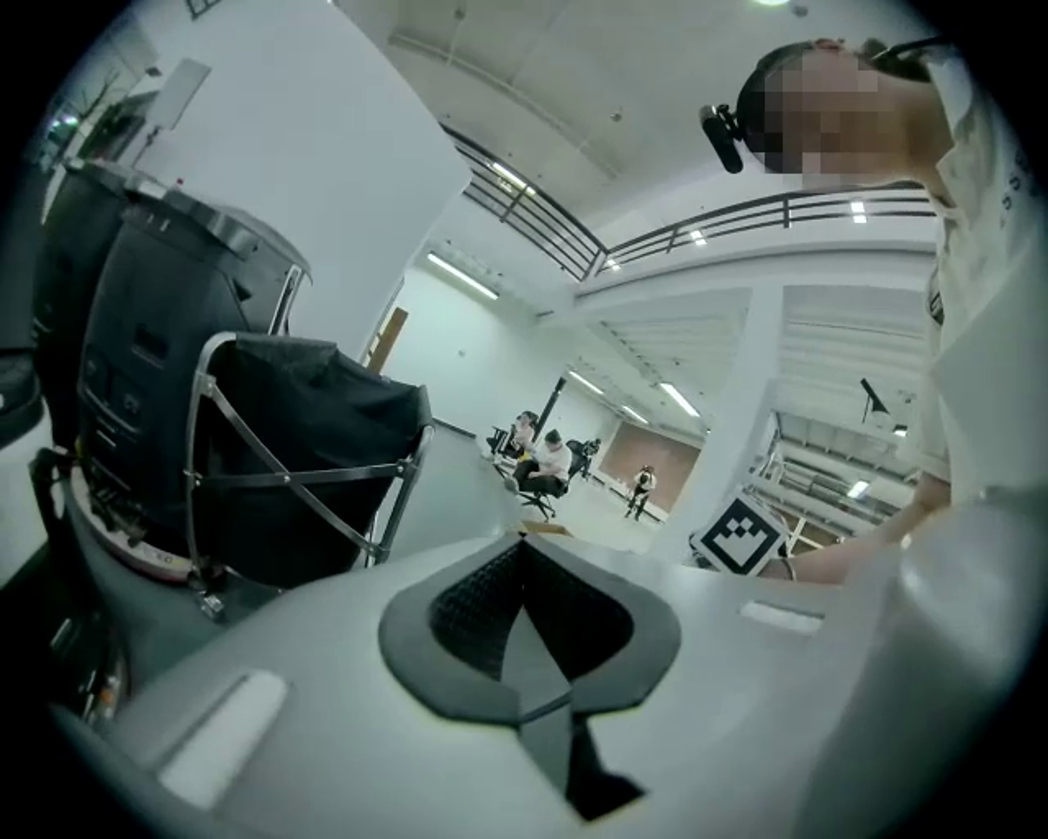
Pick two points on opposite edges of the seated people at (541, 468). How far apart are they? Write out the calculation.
Actual size ≈ 60.9 cm
Endpoints: (529, 457), (564, 489)
Apparent size = sqrt((564 - 529)^2 + (489 - 457)^2) = 47 px
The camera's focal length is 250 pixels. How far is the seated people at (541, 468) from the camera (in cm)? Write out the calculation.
Depth = focal length * actual size / apparent size = 250 * 60.9 / 47 = 323.9 cm
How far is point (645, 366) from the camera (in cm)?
395.9
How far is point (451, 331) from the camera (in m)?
3.729
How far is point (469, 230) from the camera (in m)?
2.548
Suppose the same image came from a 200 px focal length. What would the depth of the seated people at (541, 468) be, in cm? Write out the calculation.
Depth = focal length * actual size / apparent size = 200 * 60.9 / 47 = 259.1 cm
